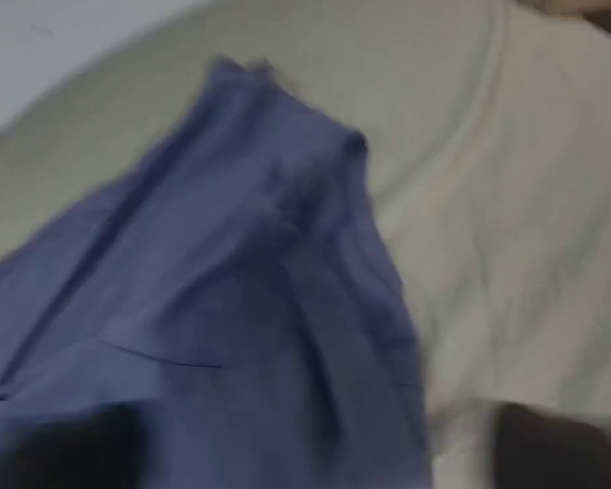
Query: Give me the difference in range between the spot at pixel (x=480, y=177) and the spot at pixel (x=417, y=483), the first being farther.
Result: 9.1 cm
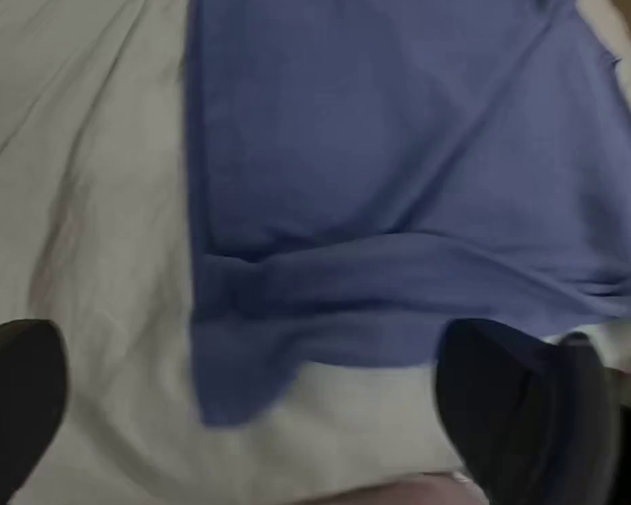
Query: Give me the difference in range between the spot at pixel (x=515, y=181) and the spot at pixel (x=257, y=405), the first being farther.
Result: 9.5 cm
